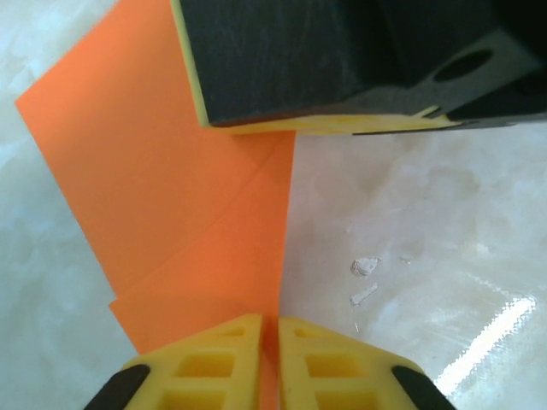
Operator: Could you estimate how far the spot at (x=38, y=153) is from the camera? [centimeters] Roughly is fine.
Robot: 14 centimeters.
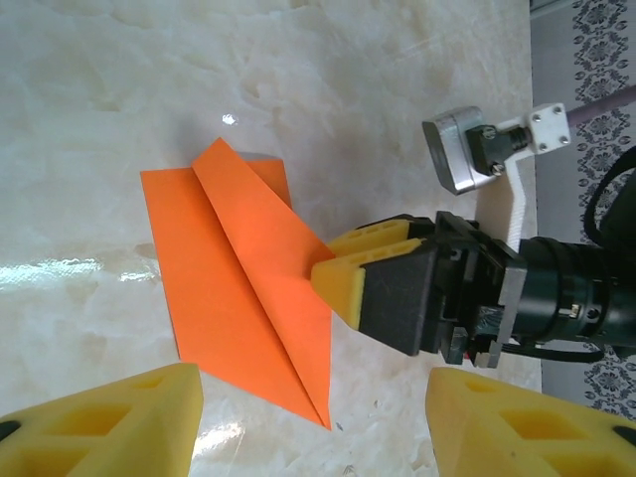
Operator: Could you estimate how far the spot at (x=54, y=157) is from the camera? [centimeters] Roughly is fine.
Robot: 17 centimeters.
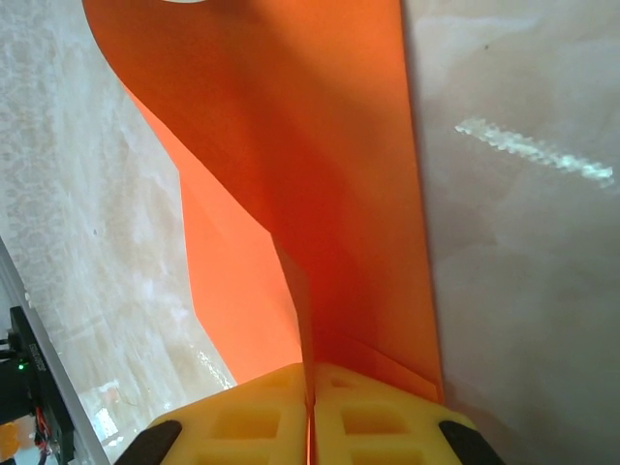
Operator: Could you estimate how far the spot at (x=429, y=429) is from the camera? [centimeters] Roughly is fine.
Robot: 6 centimeters.
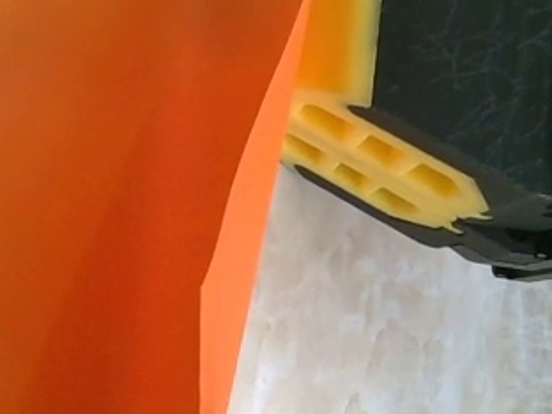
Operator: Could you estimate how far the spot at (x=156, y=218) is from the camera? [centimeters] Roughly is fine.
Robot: 12 centimeters.
